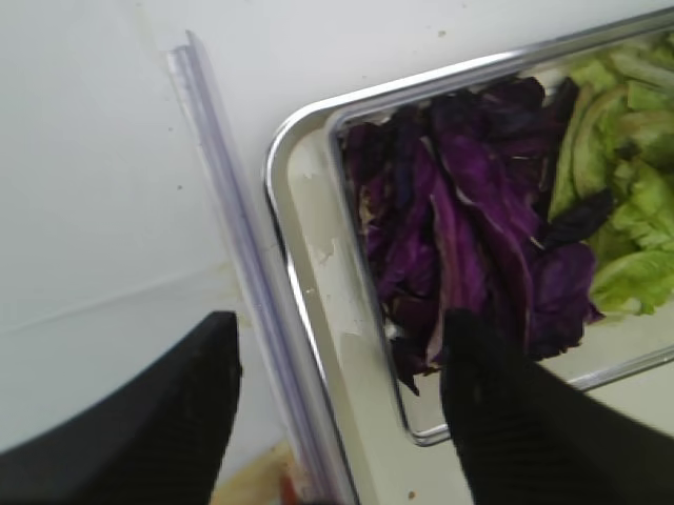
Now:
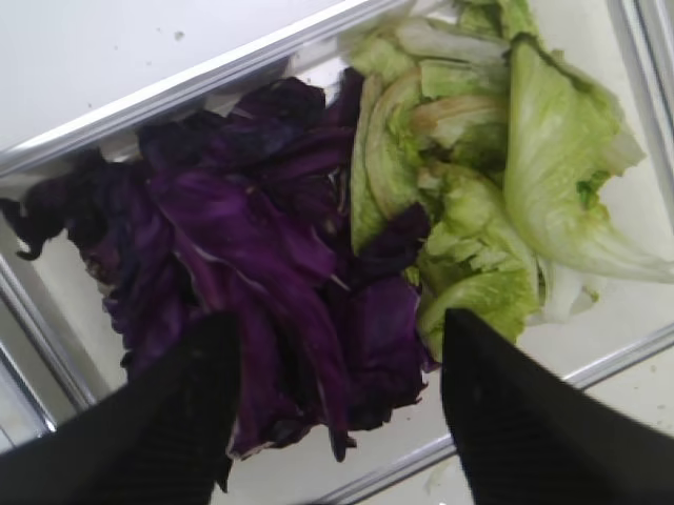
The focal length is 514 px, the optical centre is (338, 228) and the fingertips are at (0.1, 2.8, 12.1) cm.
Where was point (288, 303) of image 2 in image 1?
[511, 246]
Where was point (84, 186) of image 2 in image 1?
[390, 133]
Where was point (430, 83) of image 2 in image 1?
[634, 98]
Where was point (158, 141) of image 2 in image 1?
[443, 108]
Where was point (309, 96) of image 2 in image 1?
[539, 93]
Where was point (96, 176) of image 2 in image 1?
[402, 126]
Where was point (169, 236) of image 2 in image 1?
[433, 181]
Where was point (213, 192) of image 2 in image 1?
[472, 153]
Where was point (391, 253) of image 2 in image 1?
[579, 224]
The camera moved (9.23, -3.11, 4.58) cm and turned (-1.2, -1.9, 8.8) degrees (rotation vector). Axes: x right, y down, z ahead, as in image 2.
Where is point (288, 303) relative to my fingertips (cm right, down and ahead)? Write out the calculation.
Match in image 1: (511, 246)
Lens distortion: small
Corrected for the turn = (511, 246) rotated by (1.2, 1.9, -8.8) degrees = (530, 207)
Shift in x = 530 − 288 = 242 px
Pixels from centre = 530 − 338 = 192 px
Depth = (focal length × move right − pixels from centre × move ahead) ÷ shift = (514 × 9.23 − 192 × 4.58) ÷ 242 = (4744.22 − 879.36) ÷ 242 = 3864.86 ÷ 242 = 16.0 cm
Right of the camera = (x − centre x) × depth ÷ focal length = (288 − 338) × 16.0 ÷ 514 = -1.6 cm
Down from the camera = (y − centre y) × depth ÷ focal length = (303 − 228) × 16.0 ÷ 514 = 2.3 cm
Offset = (right, down, depth) − fingertips = (-1.6, 2.3, 16.0) − (0.1, 2.8, 12.1) = (-1.7, -0.5, 3.9) cm
Would the fingertips close on that exact spot? no
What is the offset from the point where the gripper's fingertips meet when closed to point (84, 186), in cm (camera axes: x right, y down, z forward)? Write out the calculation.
Match in image 1: (390, 133)
Lens distortion: small
Corrected for the turn = (390, 133) rotated by (1.2, 1.9, -8.8) degrees = (391, 113)
Shift in x = 391 − 84 = 307 px
Pixels from centre = 391 − 338 = 53 px
Depth = (focal length × move right − pixels from centre × move ahead) ÷ shift = (514 × 9.23 − 53 × 4.58) ÷ 307 = (4744.22 − 242.74) ÷ 307 = 4501.48 ÷ 307 = 14.7 cm
Right of the camera = (x − centre x) × depth ÷ focal length = (84 − 338) × 14.7 ÷ 514 = -7.3 cm
Down from the camera = (y − centre y) × depth ÷ focal length = (186 − 228) × 14.7 ÷ 514 = -1.2 cm
Offset = (right, down, depth) − fingertips = (-7.3, -1.2, 14.7) − (0.1, 2.8, 12.1) = (-7.4, -4.0, 2.6) cm
Would the fingertips close on that exact spot? no
